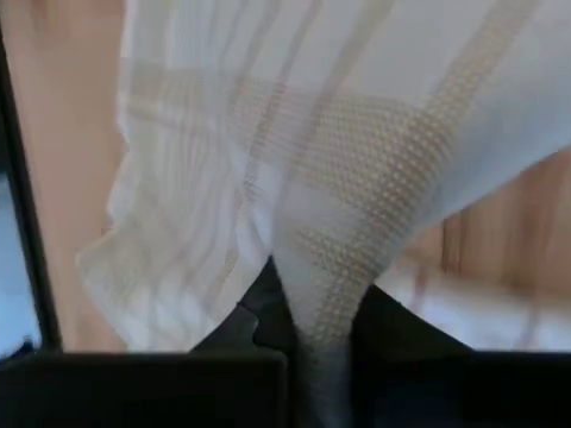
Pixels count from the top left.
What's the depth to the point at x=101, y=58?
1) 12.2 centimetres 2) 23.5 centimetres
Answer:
2
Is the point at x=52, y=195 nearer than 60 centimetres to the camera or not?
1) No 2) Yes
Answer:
2
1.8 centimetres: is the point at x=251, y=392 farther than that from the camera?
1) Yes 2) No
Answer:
1
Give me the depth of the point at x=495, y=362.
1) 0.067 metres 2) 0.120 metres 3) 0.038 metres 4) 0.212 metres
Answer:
3
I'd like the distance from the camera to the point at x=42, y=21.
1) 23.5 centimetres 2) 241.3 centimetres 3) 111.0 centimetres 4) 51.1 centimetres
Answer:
1
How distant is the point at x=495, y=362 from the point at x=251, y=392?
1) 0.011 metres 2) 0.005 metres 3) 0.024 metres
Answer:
3
